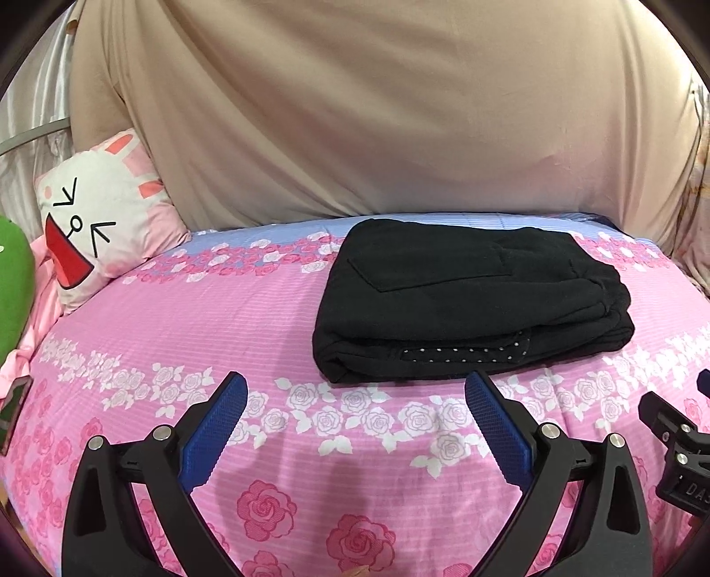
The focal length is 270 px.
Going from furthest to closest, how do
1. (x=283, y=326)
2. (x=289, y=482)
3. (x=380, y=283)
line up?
1. (x=283, y=326)
2. (x=380, y=283)
3. (x=289, y=482)

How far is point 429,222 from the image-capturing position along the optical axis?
1.488 feet

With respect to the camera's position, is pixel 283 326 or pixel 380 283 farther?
pixel 283 326

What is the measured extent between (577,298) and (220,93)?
0.571 meters

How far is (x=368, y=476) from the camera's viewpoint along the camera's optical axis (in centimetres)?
13.6

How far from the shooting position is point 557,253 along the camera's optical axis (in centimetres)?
20.9

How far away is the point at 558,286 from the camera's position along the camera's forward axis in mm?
173

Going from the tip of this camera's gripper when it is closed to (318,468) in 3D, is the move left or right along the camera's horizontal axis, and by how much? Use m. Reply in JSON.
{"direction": "left", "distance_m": 0.022}

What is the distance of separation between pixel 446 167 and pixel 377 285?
0.305 m

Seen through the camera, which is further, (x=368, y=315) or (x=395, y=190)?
(x=395, y=190)

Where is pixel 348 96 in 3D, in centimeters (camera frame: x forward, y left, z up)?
(31.9, 1.2, 29.1)

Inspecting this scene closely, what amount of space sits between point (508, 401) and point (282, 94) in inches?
18.03

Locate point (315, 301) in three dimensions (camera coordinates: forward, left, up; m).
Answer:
(0.292, 0.044, -0.004)

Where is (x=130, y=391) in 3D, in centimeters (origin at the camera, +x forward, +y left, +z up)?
(18.6, 21.9, -9.2)

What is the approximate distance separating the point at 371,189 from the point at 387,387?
1.211 feet

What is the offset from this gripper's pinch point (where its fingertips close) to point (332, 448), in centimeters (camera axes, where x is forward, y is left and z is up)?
(2.3, 1.5, -6.0)

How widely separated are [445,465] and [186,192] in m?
0.660

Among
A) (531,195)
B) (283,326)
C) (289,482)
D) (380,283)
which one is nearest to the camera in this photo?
(289,482)

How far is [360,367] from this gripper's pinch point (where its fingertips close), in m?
0.045

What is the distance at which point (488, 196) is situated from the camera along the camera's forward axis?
16.99 inches

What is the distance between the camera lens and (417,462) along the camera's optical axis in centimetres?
14.0

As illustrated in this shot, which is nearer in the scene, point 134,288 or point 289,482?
point 289,482

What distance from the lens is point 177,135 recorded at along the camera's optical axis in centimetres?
39.4

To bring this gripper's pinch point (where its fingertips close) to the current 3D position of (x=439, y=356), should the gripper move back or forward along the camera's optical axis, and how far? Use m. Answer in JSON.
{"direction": "forward", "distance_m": 0.041}

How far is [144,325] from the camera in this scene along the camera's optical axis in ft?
0.912

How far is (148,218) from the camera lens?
44.7cm

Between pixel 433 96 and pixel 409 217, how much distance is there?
0.226 m
